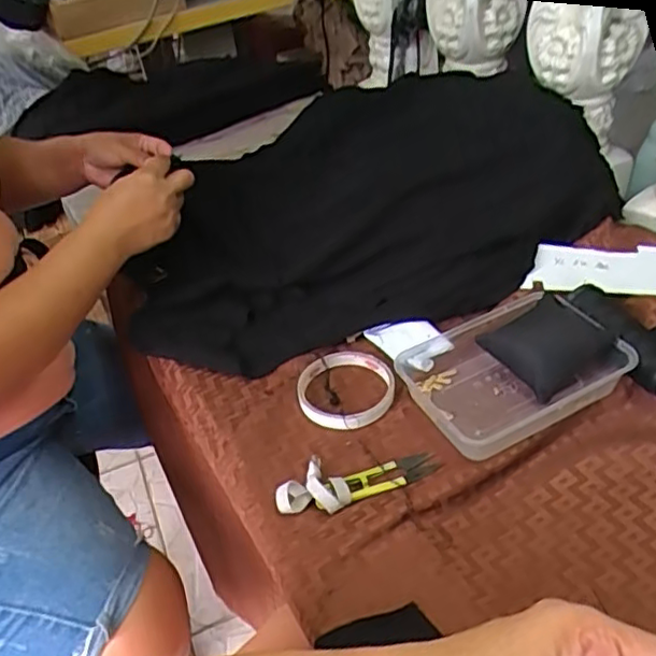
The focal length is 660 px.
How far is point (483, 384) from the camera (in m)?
0.54
